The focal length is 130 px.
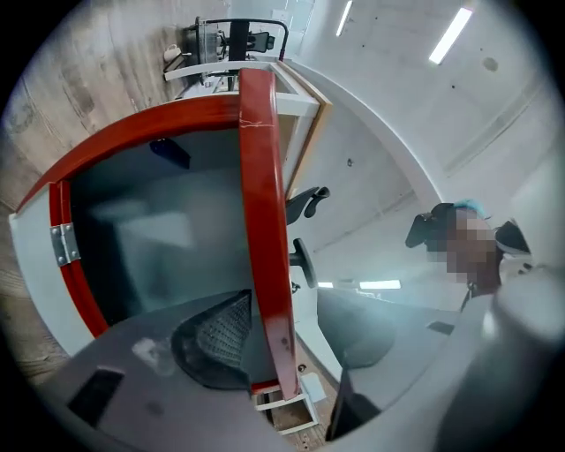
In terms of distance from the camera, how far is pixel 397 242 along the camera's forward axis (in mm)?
2466

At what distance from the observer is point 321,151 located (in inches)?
188.54

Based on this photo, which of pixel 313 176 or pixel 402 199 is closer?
pixel 402 199

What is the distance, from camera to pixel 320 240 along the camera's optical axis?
5840 mm

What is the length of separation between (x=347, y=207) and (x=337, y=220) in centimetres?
67.7

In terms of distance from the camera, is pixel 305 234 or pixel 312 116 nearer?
pixel 312 116

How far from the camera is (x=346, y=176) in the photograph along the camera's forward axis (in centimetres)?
384.1

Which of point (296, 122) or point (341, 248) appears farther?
point (341, 248)

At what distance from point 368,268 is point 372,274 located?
181 millimetres

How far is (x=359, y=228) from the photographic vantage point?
358.6cm

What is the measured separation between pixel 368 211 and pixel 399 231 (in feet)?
3.273

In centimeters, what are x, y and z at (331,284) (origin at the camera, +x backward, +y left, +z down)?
(-432.6, -161.6, 211.8)

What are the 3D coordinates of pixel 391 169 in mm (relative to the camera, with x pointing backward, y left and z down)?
(-2396, -2363, -1222)

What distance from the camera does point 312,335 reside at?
11.701ft

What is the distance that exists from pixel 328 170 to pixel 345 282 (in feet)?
12.598

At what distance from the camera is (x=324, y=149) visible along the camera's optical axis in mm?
4626

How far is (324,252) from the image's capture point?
18.438ft

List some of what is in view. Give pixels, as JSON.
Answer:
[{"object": "dark glazed panel", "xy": [150, 229]}, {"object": "hinge", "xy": [64, 243]}]
